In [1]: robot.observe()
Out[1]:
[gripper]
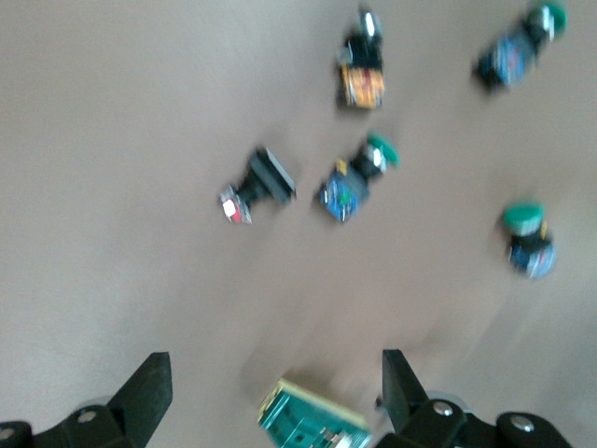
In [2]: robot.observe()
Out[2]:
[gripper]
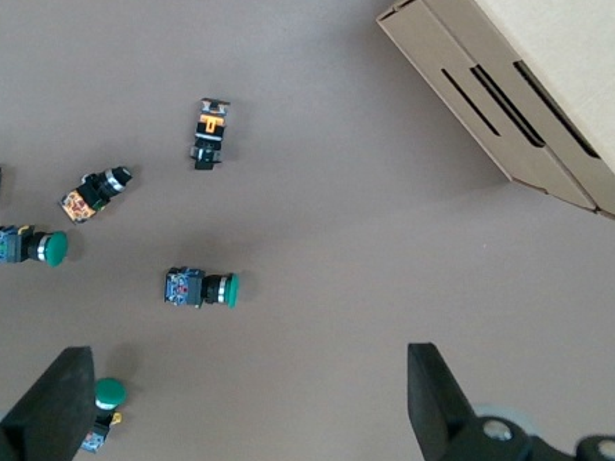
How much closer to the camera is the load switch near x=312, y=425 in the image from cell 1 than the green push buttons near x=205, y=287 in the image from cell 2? 244 millimetres.
